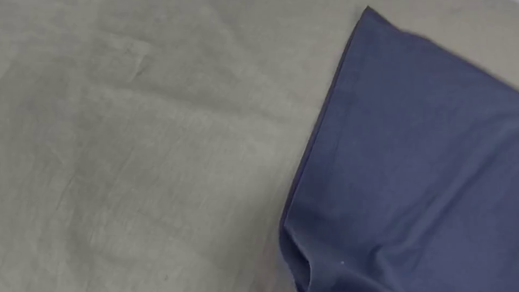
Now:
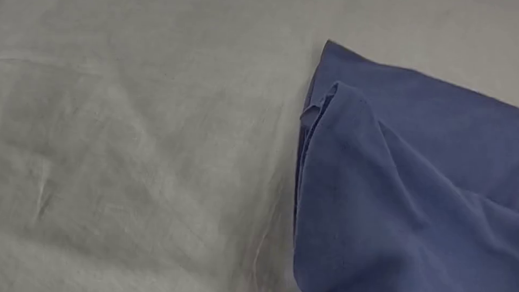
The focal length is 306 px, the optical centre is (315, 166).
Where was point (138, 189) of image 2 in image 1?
[225, 66]
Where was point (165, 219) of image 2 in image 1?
[246, 86]
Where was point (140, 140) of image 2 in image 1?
[227, 40]
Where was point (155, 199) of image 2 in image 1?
[239, 74]
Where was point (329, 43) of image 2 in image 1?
[368, 9]
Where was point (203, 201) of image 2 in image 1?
[275, 80]
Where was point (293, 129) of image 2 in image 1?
[340, 53]
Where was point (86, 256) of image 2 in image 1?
[177, 101]
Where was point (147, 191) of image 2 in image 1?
[233, 69]
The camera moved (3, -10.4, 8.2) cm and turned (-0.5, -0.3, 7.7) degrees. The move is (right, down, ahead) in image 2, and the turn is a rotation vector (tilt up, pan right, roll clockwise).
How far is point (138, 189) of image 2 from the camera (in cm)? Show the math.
Match in image 1: (225, 66)
Lens distortion: too large to triangulate
Depth by eye ≈ 19.8 cm
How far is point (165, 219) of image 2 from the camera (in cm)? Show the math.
Match in image 1: (246, 86)
Lens distortion: too large to triangulate
Depth by eye ≈ 19.0 cm
